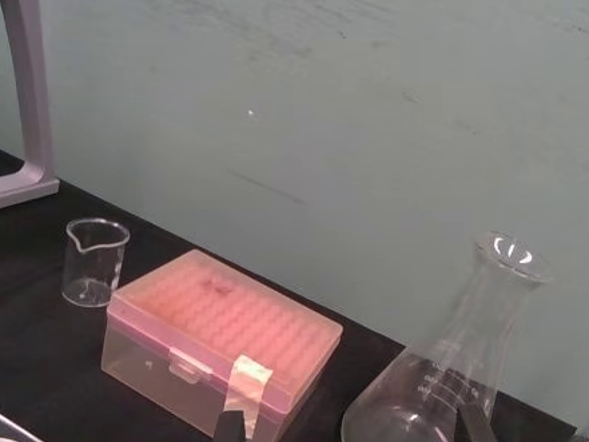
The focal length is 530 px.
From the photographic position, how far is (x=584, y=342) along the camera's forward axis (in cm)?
62.3

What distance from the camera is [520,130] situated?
58.8 cm

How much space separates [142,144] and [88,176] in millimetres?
122

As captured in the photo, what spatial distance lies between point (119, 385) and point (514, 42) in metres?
0.52

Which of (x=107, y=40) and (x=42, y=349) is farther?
(x=107, y=40)

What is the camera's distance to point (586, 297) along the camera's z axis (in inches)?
23.95

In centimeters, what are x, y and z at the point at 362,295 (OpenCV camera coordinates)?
(9.5, 10.4, 72.4)

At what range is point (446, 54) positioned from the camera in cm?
59.6

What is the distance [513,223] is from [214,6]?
1.518 ft

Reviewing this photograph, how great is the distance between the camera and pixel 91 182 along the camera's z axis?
844mm

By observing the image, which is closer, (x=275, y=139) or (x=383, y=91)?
(x=383, y=91)

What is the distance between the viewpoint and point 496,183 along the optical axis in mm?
614

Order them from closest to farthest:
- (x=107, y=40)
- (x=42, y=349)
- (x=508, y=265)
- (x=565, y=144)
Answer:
(x=508, y=265) < (x=42, y=349) < (x=565, y=144) < (x=107, y=40)

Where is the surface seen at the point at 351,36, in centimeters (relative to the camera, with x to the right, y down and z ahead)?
(6.9, -21.9, 63.0)

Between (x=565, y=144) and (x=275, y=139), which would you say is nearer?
(x=565, y=144)

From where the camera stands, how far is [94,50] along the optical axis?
0.77 meters

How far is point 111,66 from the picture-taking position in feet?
2.51

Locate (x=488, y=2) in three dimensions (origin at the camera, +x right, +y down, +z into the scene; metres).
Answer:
(0.210, -0.238, 0.565)

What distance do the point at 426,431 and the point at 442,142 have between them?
0.42 metres

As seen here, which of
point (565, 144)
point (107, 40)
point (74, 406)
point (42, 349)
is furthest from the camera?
point (107, 40)

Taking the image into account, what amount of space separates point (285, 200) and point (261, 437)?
0.47 meters

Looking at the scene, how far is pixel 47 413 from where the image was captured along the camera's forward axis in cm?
27.9

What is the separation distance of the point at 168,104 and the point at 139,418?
0.54m
